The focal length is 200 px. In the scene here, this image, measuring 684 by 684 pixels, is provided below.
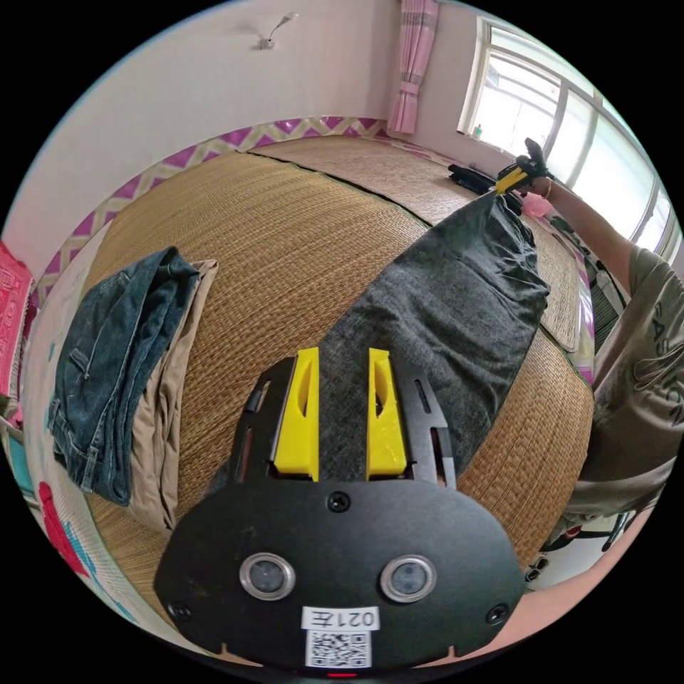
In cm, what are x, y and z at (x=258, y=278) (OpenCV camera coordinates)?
(-12.9, -10.0, 27.2)

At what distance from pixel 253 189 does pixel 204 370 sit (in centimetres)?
54.0

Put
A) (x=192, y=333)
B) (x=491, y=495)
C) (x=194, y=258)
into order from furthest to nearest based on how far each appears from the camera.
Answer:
(x=194, y=258), (x=192, y=333), (x=491, y=495)

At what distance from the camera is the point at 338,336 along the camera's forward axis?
0.23m

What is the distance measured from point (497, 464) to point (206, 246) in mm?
586

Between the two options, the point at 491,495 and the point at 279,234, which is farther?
the point at 279,234

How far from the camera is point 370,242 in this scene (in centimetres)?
32.0

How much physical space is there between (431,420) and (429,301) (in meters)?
0.22

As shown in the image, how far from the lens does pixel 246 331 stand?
0.23 m

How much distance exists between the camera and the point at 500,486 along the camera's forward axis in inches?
6.23

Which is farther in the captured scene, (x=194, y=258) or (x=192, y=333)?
(x=194, y=258)

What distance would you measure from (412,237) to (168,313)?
0.42 metres

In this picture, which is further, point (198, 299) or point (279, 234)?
point (279, 234)

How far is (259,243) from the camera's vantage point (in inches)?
12.28

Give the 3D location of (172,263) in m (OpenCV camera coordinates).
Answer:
(-0.237, -0.114, 0.199)

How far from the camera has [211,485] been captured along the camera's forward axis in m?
0.15

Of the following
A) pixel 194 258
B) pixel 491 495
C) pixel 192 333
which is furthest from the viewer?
pixel 194 258

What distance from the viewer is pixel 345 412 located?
19.5 cm

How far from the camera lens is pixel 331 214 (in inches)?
14.23

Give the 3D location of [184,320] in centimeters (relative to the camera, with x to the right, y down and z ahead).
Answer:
(-21.3, -3.5, 21.6)

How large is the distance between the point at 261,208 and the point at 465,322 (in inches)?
18.93

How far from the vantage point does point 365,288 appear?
270 mm

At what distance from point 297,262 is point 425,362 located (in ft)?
0.77
